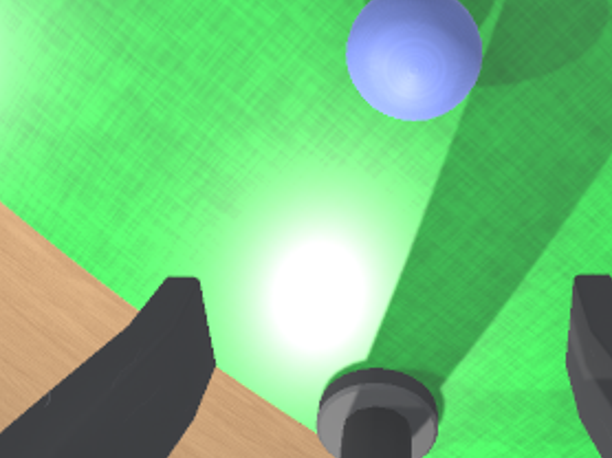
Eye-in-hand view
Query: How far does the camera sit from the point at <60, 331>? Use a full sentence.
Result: The point at <60, 331> is at a depth of 161.4 cm.
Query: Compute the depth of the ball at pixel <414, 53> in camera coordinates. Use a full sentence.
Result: The z-distance from the camera to the ball at pixel <414, 53> is 33.8 cm.
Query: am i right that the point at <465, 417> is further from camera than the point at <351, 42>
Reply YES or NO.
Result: YES
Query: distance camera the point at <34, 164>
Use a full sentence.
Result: From where the picture was taken, the point at <34, 164> is about 47.5 cm away.
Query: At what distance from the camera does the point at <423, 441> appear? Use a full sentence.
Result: The camera sees the point at <423, 441> at a depth of 51.9 cm.
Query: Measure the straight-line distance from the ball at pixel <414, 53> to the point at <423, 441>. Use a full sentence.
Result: The segment joining the ball at pixel <414, 53> and the point at <423, 441> has a length of 30.3 cm.
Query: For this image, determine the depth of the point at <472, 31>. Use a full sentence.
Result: The distance from the camera to the point at <472, 31> is 34.9 cm.
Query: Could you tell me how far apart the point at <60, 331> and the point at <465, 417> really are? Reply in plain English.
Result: Straight-line distance, the point at <60, 331> to the point at <465, 417>: 128.7 cm.
